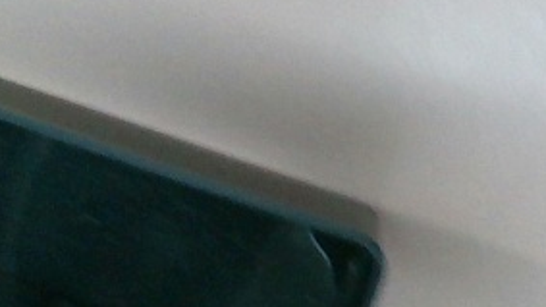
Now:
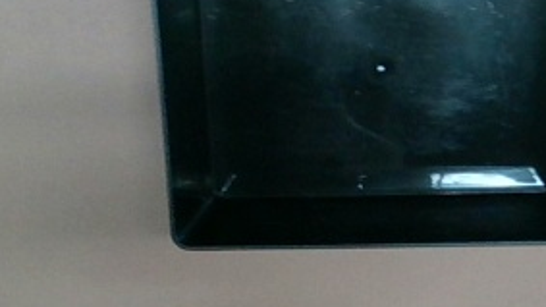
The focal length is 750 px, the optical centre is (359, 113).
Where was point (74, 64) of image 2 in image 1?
out of view
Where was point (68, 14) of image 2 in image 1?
out of view
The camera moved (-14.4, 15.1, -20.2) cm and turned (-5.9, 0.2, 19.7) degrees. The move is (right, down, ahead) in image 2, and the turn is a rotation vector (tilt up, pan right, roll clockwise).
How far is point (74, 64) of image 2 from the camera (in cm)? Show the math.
In image 1: out of view, so can't triangulate
Depth ≈ 65.5 cm
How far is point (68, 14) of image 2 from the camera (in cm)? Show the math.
In image 1: out of view, so can't triangulate
Depth ≈ 64.5 cm
